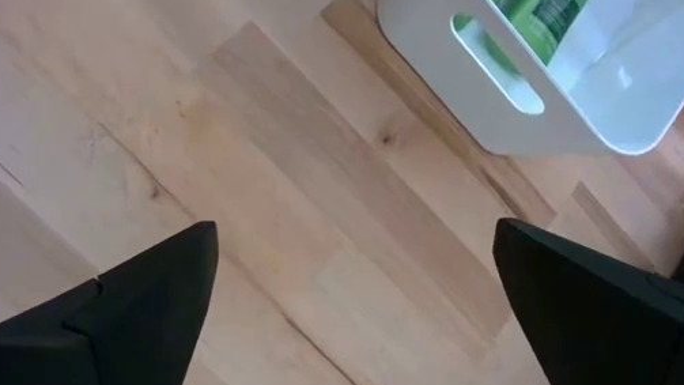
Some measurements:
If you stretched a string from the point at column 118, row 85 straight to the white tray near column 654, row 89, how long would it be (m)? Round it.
0.25 metres.
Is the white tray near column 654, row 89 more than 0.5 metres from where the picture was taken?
No.
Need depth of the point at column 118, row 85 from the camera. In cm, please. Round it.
20 centimetres.
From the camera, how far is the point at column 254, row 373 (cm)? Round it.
21 centimetres.
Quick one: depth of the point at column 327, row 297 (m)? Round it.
0.23 metres.
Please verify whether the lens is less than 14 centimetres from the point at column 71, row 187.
No.
